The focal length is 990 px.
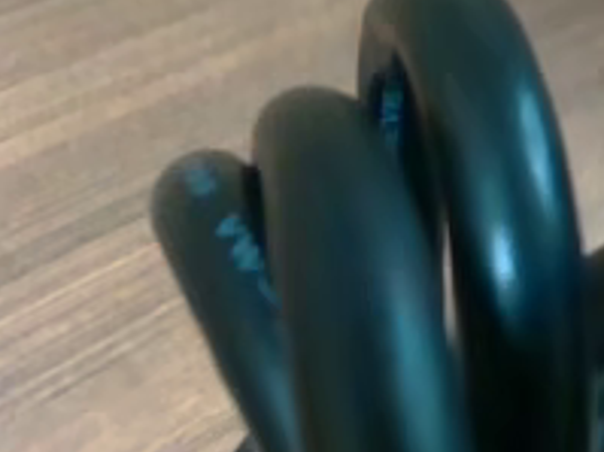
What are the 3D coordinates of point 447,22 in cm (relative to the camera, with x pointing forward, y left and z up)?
(7.6, -1.2, 1.6)

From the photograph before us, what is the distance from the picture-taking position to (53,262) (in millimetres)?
422

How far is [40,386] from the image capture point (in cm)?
39.5

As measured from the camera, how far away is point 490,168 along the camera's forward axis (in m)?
0.071

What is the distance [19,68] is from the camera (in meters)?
0.471

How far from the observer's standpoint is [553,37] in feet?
1.701

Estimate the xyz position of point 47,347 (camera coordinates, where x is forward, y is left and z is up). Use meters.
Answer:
(0.403, 0.098, -0.047)

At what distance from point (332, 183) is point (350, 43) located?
440mm

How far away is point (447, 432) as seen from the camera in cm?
6.3

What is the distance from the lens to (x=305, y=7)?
0.510 m

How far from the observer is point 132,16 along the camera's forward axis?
0.495m

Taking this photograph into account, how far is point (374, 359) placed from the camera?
0.064m

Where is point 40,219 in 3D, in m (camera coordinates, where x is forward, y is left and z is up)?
(0.432, 0.109, 0.004)
